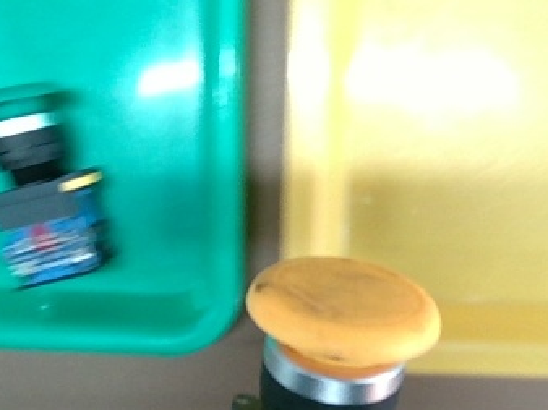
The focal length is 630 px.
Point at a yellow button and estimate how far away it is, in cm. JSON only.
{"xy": [349, 313], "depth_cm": 12.4}
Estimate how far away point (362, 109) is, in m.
0.27
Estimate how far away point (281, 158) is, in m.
0.27
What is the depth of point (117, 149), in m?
0.27
